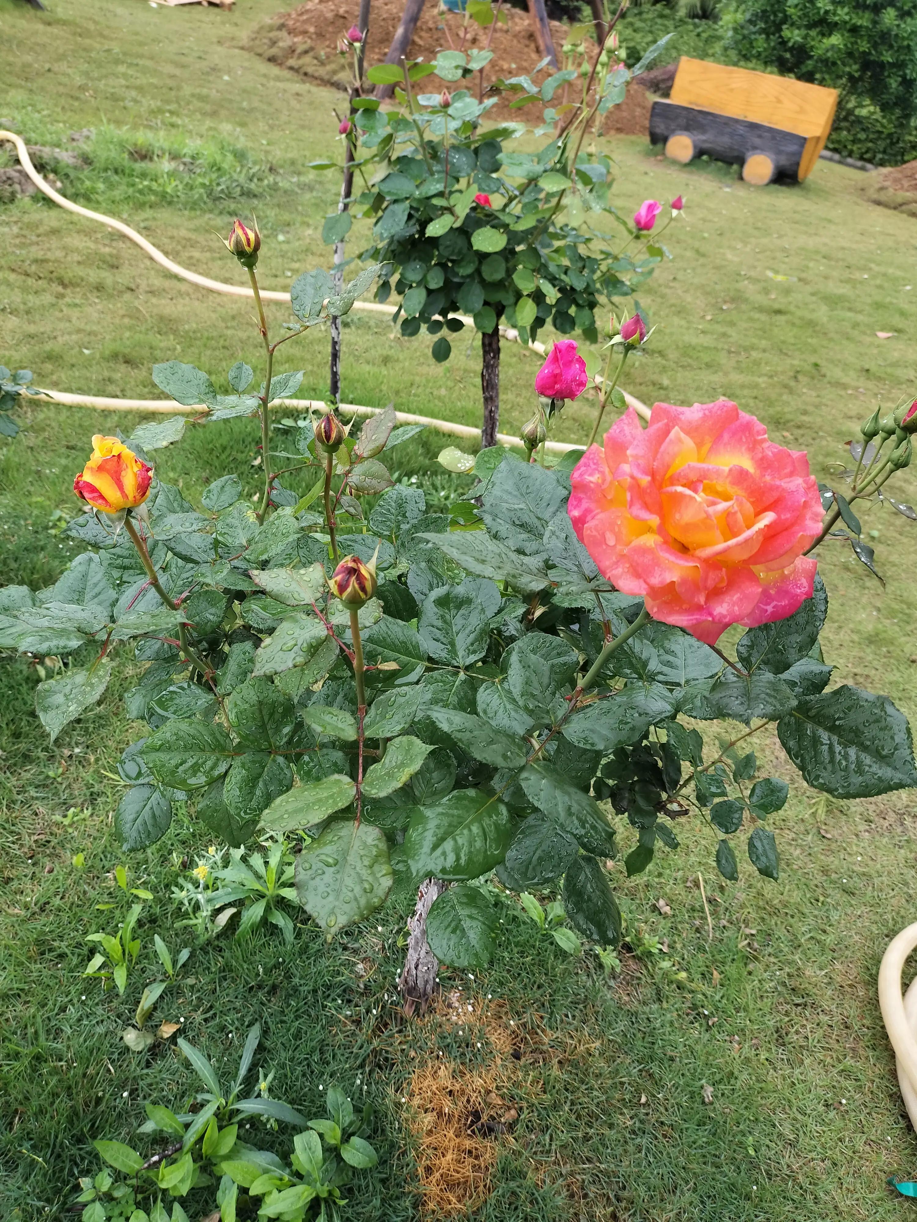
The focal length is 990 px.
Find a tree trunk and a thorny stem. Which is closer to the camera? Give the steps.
Tree trunk: at (421, 952), depth ≈ 102.3 cm
Thorny stem: at (266, 390), depth ≈ 80.5 cm
Comparison: 80.5 < 102.3
Answer: thorny stem
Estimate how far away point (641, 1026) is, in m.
1.094
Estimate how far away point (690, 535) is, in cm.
65.7
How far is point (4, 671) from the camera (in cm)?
126.0
